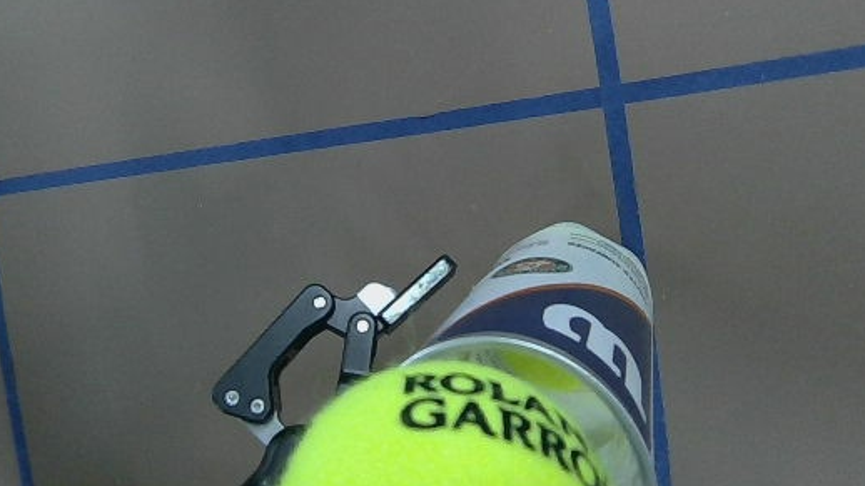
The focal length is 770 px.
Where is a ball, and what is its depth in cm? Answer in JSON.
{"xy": [441, 463], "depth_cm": 13.1}
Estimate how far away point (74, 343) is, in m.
0.491
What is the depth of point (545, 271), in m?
0.255
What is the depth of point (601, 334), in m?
0.214
